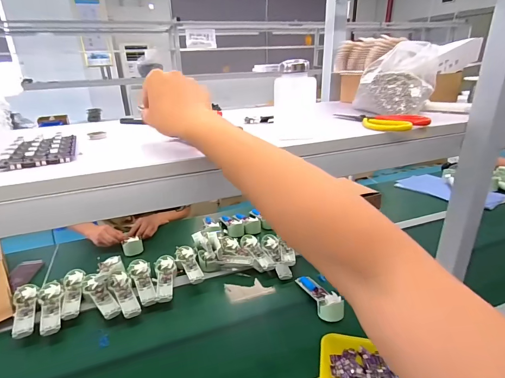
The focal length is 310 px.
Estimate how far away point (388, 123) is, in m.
0.535
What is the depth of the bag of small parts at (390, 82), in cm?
61.5
